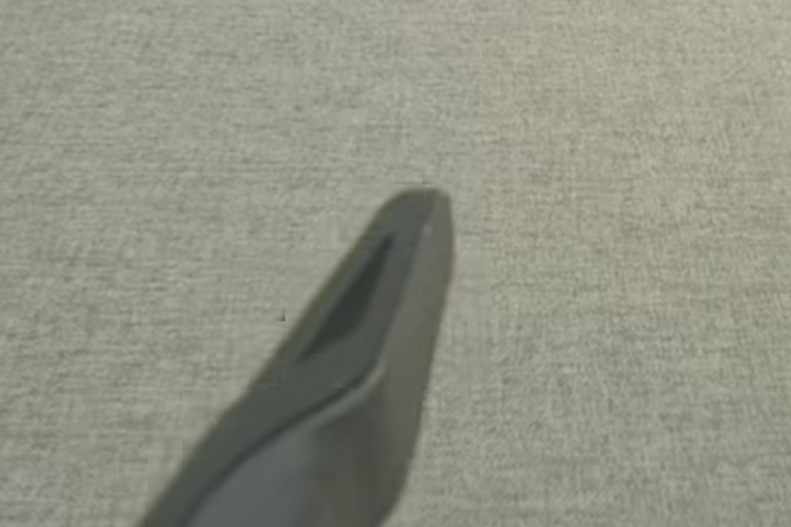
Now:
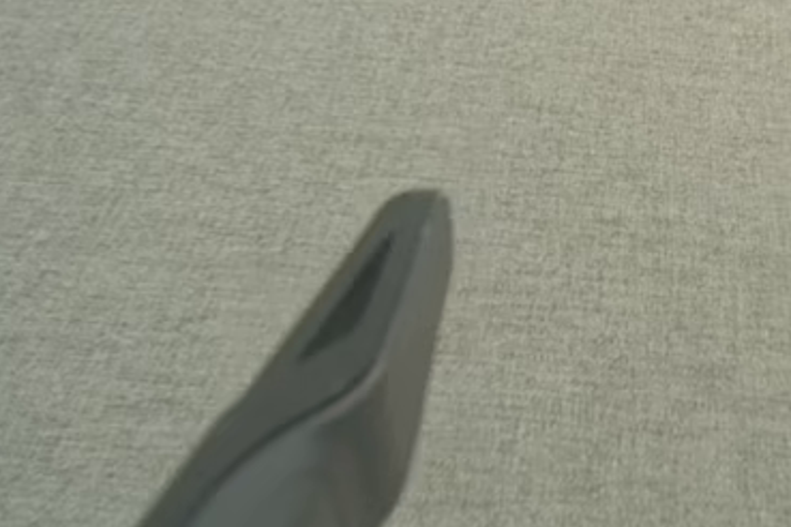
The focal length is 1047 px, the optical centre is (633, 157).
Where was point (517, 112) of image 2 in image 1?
[51, 265]
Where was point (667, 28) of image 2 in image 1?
[273, 125]
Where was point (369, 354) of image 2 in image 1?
on the gripper
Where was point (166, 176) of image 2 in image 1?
out of view
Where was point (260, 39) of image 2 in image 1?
out of view
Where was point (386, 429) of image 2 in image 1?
on the gripper
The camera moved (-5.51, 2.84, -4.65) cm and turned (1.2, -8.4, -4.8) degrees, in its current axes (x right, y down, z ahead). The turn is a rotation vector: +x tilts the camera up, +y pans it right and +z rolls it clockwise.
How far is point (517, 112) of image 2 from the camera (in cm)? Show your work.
Same point in image 1: (51, 265)
Lens distortion: too large to triangulate
Depth ~ 26.0 cm
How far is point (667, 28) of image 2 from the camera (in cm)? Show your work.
Same point in image 1: (273, 125)
Lens distortion: small
With the camera's turn undone = (273, 125) rotated by (-1.2, 8.4, 4.8) degrees = (440, 125)
Parallax in x = 440 - 667 = -227 px
Pixels from centre = 440 - 633 = -193 px
Depth = (focal length * move right - pixels from centre * move ahead) / parallax = (1047 * (-5.51) - (-193) * (-4.65)) / (-227) = (-5768.97 - 897.45) / (-227) = -6666.42 / (-227) = 29.4 cm
